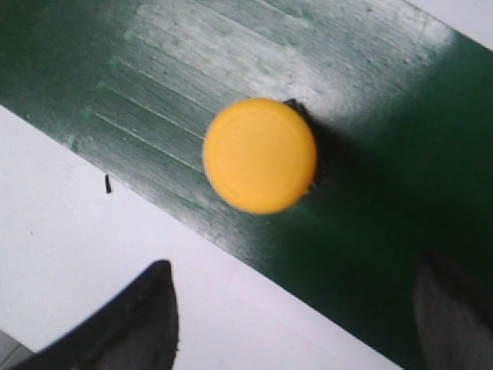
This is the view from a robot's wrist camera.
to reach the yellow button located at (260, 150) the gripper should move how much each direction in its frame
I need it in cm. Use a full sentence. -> Seen from the gripper's frame, the fingertips reach the yellow button located at (260, 150) by moving 1.2cm to the left, 2.2cm up and 4.5cm forward.
